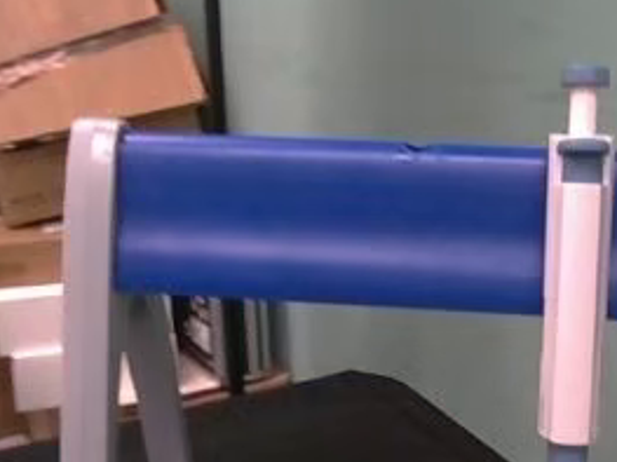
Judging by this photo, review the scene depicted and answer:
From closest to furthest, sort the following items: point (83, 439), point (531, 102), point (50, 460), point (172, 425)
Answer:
point (83, 439), point (172, 425), point (50, 460), point (531, 102)

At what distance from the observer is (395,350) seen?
4.477ft

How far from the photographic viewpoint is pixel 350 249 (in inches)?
15.29

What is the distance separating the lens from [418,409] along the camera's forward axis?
73.1cm

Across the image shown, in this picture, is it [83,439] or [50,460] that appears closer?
[83,439]

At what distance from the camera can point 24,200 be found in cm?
171.3

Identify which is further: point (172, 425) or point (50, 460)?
point (50, 460)

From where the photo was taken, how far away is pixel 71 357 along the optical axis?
0.401 meters

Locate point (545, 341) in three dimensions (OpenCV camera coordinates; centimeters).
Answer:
(9.5, 4.4, 36.2)

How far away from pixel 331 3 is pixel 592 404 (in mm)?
1094

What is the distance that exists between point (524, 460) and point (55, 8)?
110.8 cm

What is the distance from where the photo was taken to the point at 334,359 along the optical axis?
156.6 centimetres

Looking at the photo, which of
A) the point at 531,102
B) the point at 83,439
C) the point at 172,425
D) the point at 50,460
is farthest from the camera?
the point at 531,102

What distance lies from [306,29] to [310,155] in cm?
110.4

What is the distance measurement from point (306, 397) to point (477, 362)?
463 millimetres

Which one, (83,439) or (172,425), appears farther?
(172,425)

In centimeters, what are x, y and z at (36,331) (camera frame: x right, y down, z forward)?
(-47.2, 17.9, 163.9)

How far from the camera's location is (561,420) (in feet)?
1.141

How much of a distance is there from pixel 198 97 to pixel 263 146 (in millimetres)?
1322

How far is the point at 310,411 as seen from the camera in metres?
0.733

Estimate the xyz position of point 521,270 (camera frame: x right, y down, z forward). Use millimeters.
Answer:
(88, 17, 374)

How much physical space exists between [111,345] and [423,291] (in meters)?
0.136

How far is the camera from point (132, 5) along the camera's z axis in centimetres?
169.9
